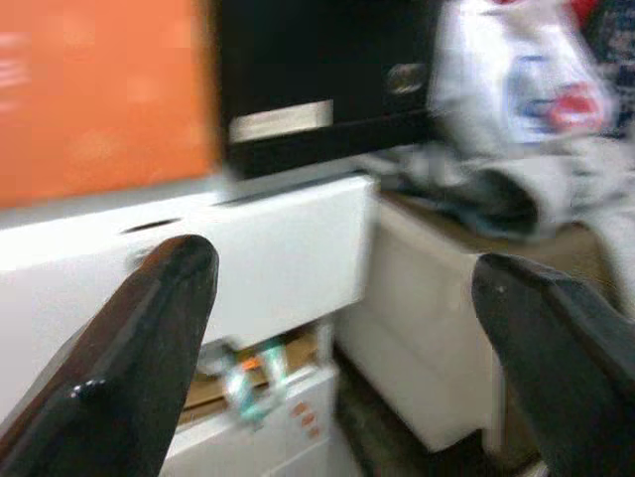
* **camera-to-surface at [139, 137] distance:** 26.3cm
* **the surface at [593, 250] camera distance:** 36.3cm
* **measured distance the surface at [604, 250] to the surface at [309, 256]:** 27.0cm
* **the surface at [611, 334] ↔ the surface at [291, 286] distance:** 35.5cm
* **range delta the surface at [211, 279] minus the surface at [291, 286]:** -31.2cm
